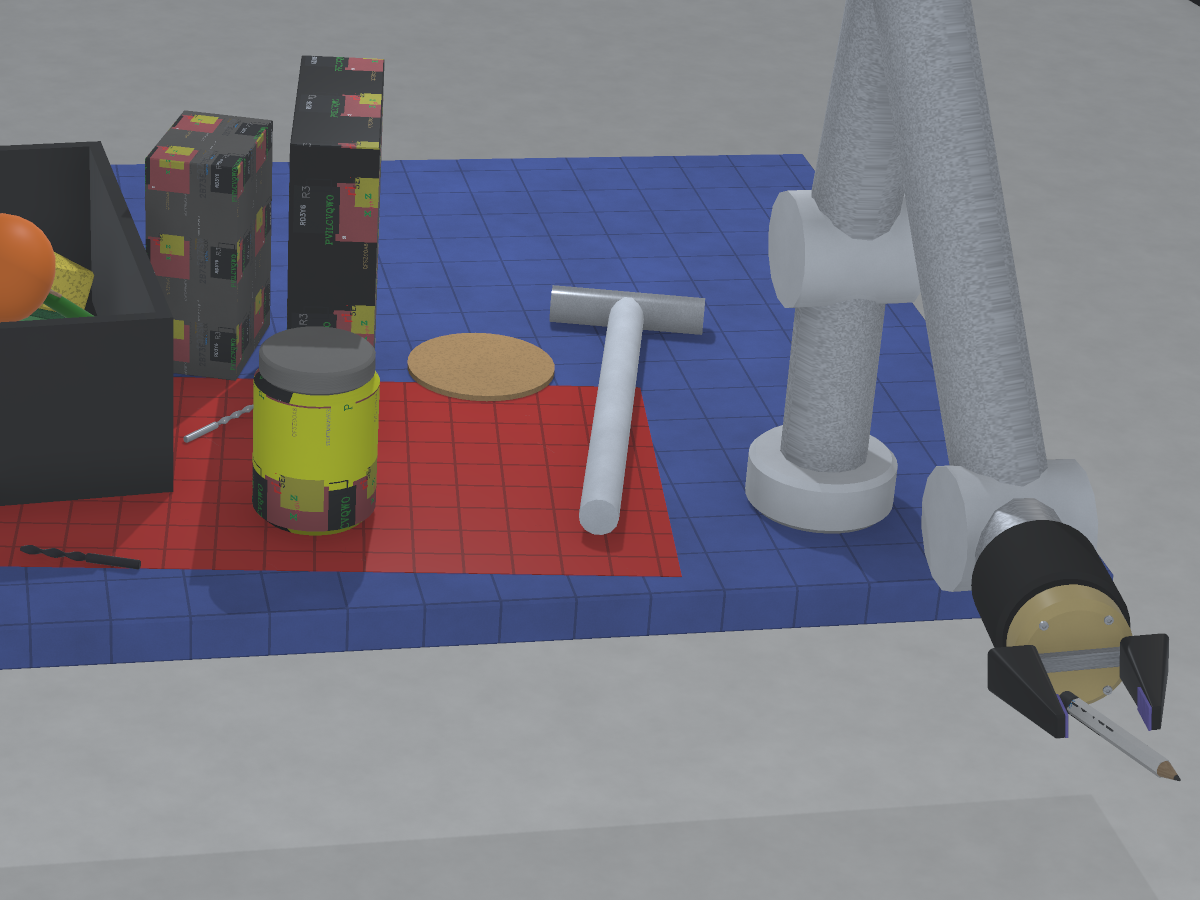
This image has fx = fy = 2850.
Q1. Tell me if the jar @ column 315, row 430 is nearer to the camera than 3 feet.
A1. Nope.

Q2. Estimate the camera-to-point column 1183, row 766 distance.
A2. 10.2 feet.

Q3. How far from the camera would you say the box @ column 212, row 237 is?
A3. 6.2 feet.

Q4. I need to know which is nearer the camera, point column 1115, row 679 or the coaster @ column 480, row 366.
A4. Point column 1115, row 679.

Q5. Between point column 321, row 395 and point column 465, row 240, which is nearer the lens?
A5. Point column 321, row 395.

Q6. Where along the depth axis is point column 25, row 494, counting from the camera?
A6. 5.8 feet.

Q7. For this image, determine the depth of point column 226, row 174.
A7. 6.1 feet.

